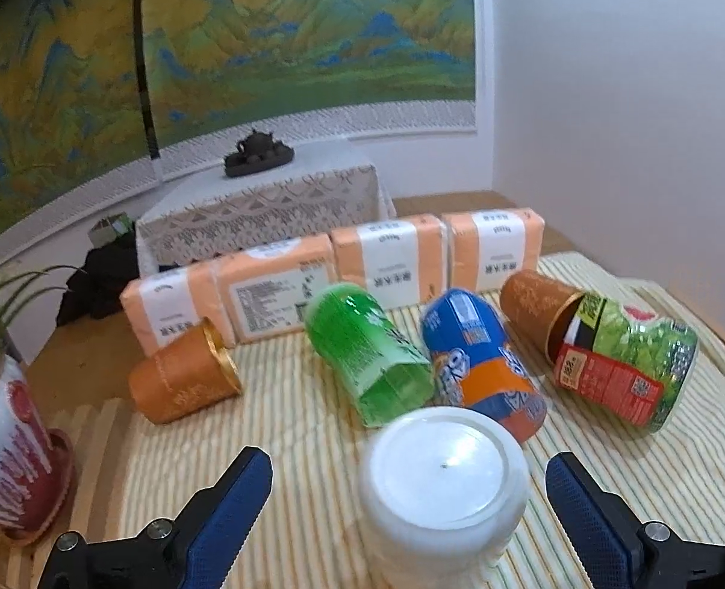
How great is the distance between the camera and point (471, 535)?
103 mm

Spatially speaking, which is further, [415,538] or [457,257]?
[457,257]

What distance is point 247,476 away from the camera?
0.314 ft

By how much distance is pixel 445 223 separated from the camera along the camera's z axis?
14.48 inches

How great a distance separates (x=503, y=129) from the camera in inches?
60.67

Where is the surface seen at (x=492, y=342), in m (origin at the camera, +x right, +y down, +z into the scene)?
(0.086, 0.031, 0.233)

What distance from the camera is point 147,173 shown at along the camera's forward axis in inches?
56.72

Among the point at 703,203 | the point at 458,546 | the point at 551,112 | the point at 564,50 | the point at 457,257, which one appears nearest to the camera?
the point at 458,546

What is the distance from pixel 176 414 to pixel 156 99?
1612 millimetres

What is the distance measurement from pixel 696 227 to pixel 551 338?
81.5cm

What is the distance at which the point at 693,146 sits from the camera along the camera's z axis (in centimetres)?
59.0

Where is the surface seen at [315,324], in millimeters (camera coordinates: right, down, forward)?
(-38, 23, 297)

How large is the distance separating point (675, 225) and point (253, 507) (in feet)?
3.588

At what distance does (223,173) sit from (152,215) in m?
0.372

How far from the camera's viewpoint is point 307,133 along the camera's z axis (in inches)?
60.45

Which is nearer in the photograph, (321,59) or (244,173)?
(244,173)

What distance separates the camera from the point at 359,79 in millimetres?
1441
